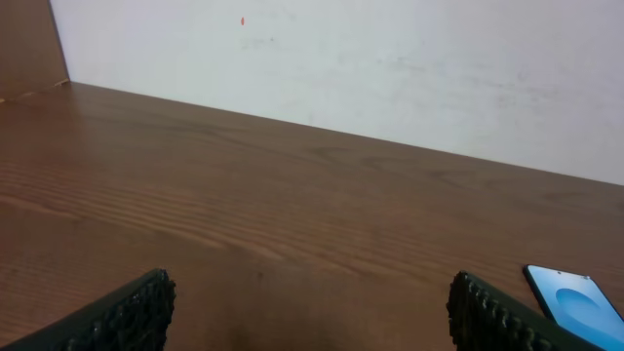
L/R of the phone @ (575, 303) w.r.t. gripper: right
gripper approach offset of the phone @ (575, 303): 15.8 centimeters
